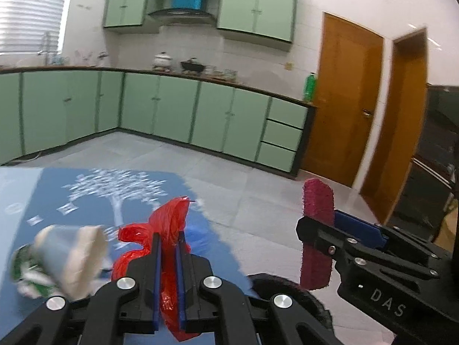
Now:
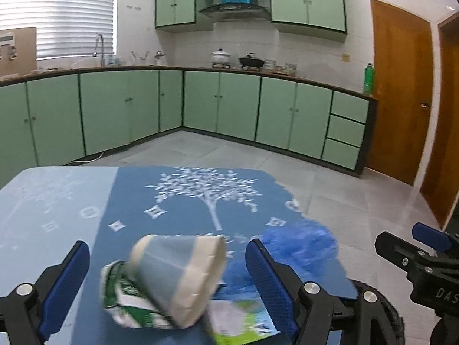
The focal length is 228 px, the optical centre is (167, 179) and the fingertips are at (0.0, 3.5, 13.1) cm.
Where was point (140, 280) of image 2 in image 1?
[43, 261]
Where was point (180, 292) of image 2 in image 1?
[67, 269]
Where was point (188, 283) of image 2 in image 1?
[73, 262]
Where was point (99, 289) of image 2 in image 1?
[10, 268]
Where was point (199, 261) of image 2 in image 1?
[81, 245]
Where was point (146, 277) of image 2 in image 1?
[46, 259]
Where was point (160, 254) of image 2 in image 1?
[54, 240]
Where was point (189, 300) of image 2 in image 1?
[74, 276]
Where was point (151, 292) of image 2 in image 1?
[50, 270]
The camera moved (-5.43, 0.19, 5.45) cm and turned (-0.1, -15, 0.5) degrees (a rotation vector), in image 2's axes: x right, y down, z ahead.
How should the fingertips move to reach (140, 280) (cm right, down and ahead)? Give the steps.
In image 1: (43, 261)
Lens distortion: too large to triangulate
Depth by eye ≈ 19.1 cm
Right of the camera ≈ -2.5 cm
Down from the camera ≈ 9.0 cm
From the fingertips = (right, down, depth) - fingertips = (-2.5, 9.0, 19.1) - (0.0, 3.5, 13.1) = (-2.5, 5.5, 6.0) cm
Between the fingers? no
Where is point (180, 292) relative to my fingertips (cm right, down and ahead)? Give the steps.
In image 1: (67, 269)
Lens distortion: too large to triangulate
Depth by eye ≈ 16.6 cm
Right of the camera ≈ 1.0 cm
Down from the camera ≈ 9.0 cm
From the fingertips = (right, down, depth) - fingertips = (1.0, 9.0, 16.6) - (0.0, 3.5, 13.1) = (1.0, 5.5, 3.5) cm
Between the fingers? no
